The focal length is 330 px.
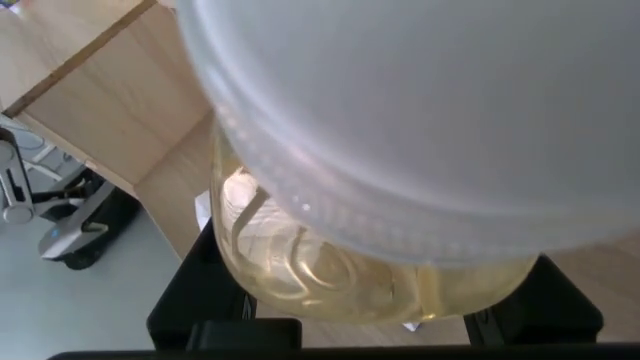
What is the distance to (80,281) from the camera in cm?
156.9

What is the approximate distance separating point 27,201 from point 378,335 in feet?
6.276

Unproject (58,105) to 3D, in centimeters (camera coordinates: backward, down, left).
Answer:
(-59.1, -13.2, 47.6)

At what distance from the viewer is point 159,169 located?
2.337 ft

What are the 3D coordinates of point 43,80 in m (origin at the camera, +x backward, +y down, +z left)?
(-0.564, -0.169, 0.479)

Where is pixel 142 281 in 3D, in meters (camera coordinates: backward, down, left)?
(-1.466, 0.467, 0.798)

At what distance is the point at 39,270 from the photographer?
5.576 feet

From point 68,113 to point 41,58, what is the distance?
4.91 inches

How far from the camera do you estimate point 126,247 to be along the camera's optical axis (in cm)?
162.5

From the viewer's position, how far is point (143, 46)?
0.636m

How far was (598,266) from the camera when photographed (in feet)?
1.095

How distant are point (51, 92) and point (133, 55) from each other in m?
0.154

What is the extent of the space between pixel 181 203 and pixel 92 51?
0.317 meters

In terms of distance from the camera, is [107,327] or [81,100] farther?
[107,327]

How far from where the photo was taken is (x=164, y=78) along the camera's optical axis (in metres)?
0.686

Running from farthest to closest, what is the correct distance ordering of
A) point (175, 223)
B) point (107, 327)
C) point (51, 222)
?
point (51, 222)
point (107, 327)
point (175, 223)

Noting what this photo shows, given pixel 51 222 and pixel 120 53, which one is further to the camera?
pixel 51 222

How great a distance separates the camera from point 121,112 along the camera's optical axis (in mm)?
662

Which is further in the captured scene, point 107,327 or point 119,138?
point 107,327

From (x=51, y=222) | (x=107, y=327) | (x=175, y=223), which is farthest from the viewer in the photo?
(x=51, y=222)

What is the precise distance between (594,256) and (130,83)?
30.74 inches

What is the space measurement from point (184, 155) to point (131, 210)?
1.216 metres

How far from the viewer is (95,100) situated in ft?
2.048
